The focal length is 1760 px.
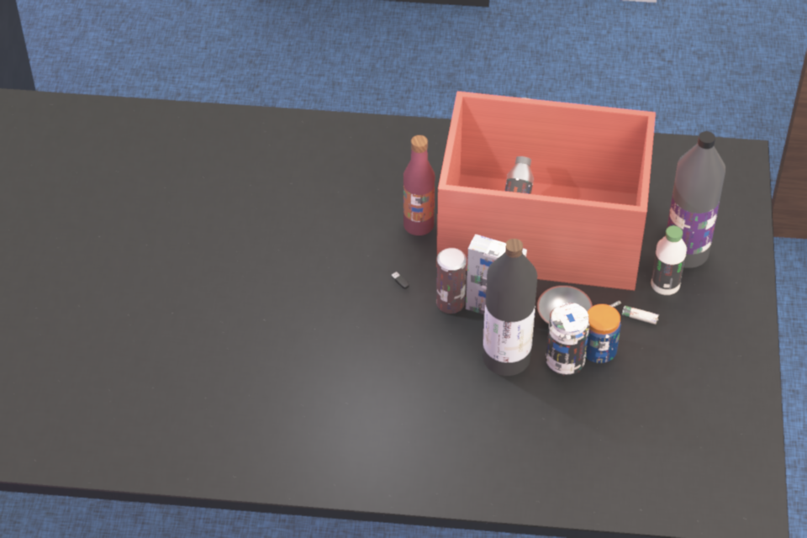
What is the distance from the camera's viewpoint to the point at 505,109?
11.079ft

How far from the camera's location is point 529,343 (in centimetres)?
316.6

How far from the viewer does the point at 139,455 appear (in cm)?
309.4

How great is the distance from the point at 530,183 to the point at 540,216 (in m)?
0.141

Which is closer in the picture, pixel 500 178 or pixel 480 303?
pixel 480 303

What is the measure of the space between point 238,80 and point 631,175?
6.138 ft

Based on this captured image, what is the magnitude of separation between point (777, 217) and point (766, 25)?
84.9 centimetres

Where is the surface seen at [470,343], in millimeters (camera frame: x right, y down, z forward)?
(124, 138, 3255)

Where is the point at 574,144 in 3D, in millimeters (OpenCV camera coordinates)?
(333, -243, 3418)

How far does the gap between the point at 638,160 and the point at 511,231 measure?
33.4 centimetres

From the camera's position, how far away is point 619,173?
3.460 m

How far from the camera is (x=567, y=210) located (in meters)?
3.200

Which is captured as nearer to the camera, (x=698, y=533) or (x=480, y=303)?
(x=698, y=533)

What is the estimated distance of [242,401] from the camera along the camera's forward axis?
10.399 feet

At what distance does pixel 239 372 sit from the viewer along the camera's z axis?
3.212 metres

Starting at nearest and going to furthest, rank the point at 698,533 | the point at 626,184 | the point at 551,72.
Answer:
the point at 698,533 < the point at 626,184 < the point at 551,72

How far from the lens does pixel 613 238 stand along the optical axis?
323.7 centimetres
